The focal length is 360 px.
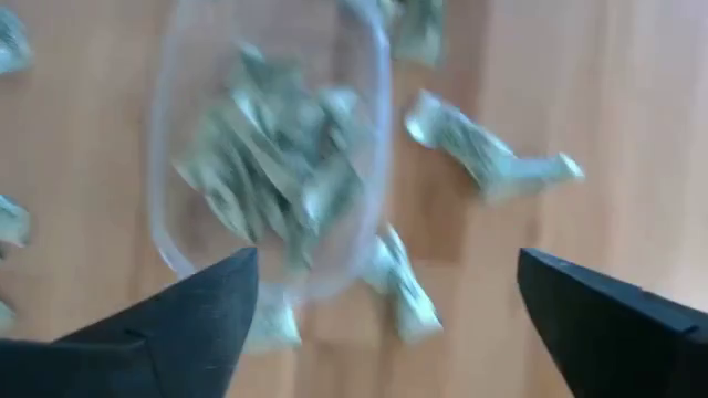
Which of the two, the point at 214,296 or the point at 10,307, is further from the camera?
the point at 10,307

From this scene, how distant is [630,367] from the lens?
0.223 ft

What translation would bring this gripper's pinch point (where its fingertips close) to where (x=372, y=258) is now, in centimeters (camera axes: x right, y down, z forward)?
(-0.3, 1.3, 8.7)

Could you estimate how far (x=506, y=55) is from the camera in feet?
0.68

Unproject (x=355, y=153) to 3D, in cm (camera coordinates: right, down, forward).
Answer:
(-0.2, -2.6, 20.0)

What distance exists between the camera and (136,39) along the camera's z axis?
19.2 cm

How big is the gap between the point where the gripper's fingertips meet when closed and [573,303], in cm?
4.8

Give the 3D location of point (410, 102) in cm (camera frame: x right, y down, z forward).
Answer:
(3.0, -5.5, 20.2)

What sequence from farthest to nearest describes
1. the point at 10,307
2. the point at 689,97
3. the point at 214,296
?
the point at 689,97, the point at 10,307, the point at 214,296

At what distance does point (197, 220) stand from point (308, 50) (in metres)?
0.11

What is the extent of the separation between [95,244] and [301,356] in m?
0.13

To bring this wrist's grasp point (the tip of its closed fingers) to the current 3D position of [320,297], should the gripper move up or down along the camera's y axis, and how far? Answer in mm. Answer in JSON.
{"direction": "down", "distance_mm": 35}

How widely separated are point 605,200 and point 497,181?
2.82 inches

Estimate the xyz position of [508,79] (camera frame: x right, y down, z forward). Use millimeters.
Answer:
(87, -70, 206)

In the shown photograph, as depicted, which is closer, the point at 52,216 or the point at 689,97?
the point at 52,216

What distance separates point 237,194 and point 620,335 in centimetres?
17.0

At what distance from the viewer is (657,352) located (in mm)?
62

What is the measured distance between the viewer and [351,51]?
200mm

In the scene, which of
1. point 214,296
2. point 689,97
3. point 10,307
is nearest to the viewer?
point 214,296

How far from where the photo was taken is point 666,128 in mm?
212

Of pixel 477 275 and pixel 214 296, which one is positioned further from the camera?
pixel 477 275

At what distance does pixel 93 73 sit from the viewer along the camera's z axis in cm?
19.1

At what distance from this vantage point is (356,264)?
199 mm

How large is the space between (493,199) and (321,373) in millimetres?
138

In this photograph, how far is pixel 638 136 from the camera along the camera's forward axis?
8.31 inches

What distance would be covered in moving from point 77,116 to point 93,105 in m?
0.01

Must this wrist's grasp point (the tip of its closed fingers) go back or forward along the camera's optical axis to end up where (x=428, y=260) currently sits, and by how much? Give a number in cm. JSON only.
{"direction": "forward", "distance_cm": 9.3}
